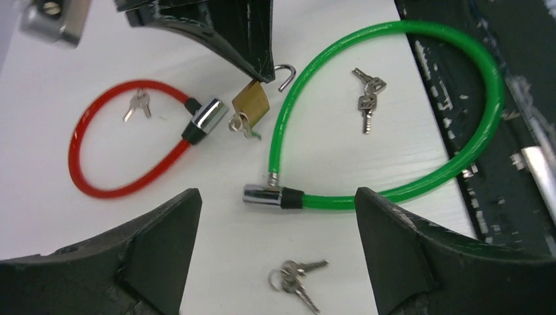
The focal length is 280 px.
Is my hand nearer to the small silver key at <139, 101> or to the brass padlock at <252, 106>? Reply in plain English.
Of the brass padlock at <252, 106> and the small silver key at <139, 101>, the fingertips are closer to the brass padlock.
